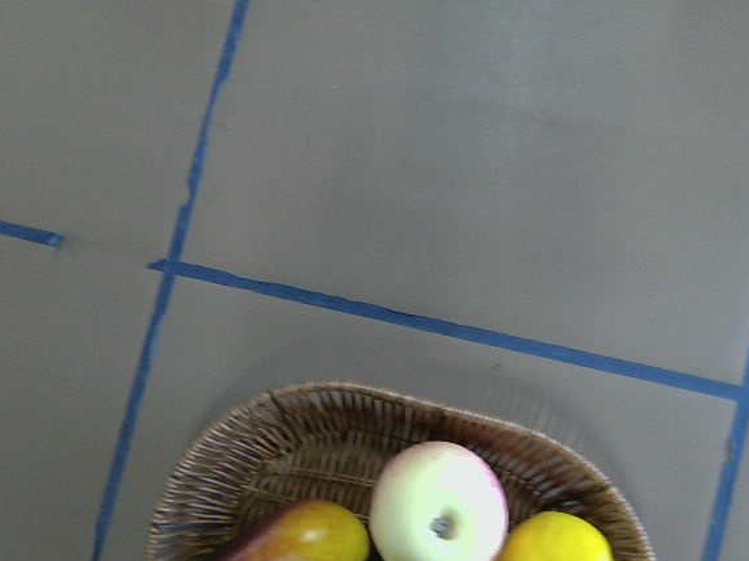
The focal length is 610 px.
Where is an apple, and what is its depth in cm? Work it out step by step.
Pixel: (440, 505)
Endpoints: (377, 484), (500, 546)
Apparent size = √((500 - 377)² + (546 - 484)²) = 138 px
Physical size ≈ 7.4 cm
Depth = focal length × physical size / apparent size = 610 × 7.4 / 138 = 32.7 cm
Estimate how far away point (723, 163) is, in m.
0.401
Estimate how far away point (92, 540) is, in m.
0.430
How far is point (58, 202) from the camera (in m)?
0.452
